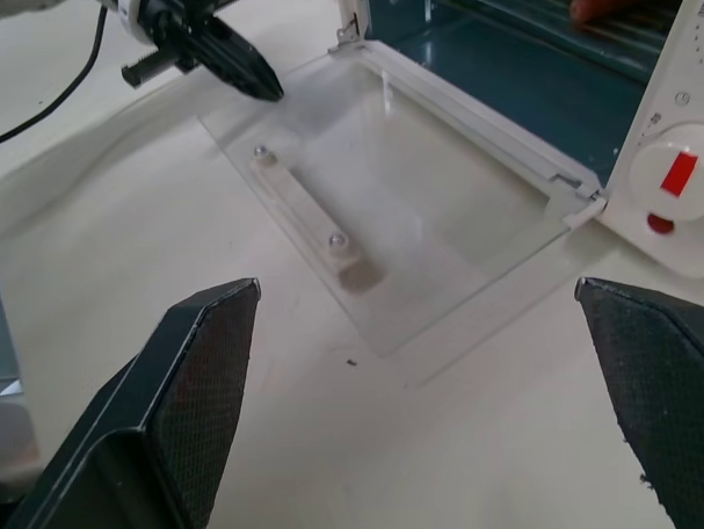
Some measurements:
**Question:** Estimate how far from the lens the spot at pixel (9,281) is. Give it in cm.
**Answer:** 31.7 centimetres

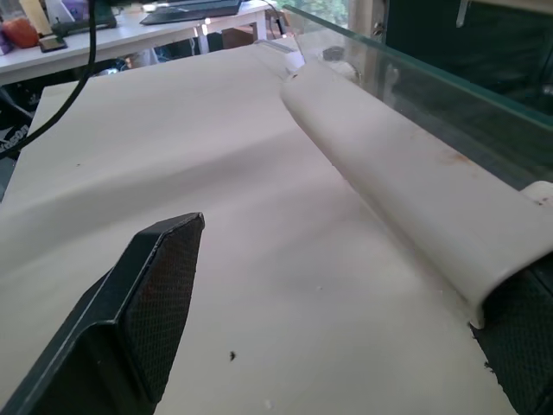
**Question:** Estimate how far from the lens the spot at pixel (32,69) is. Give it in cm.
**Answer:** 91.8 centimetres

